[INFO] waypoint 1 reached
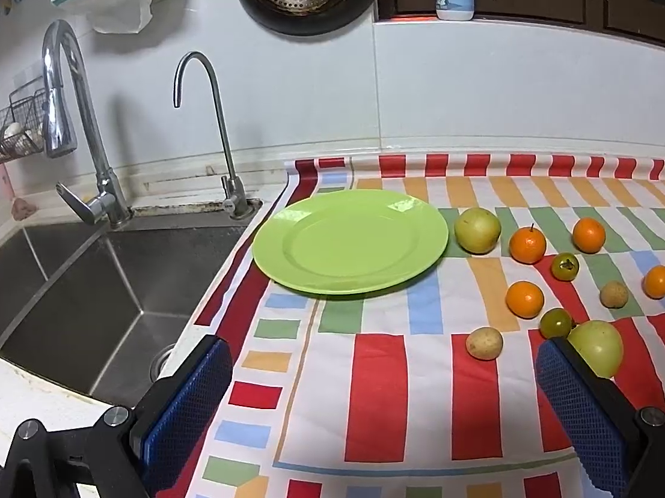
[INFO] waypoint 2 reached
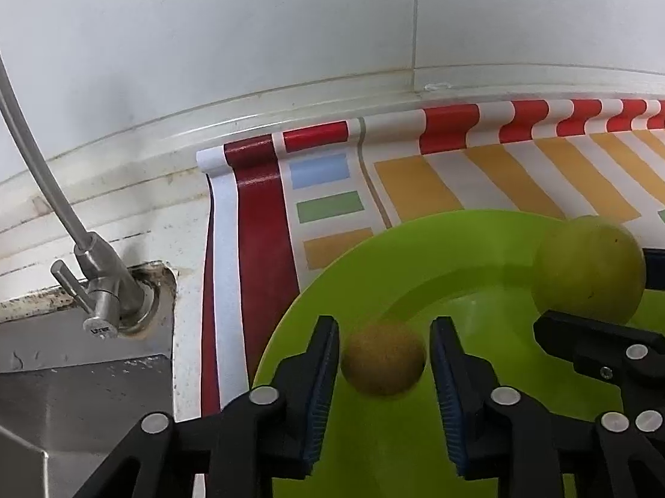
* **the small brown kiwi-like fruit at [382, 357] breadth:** 1 inch
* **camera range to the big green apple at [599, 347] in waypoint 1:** 9 inches
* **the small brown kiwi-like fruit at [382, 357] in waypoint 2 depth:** 4 inches
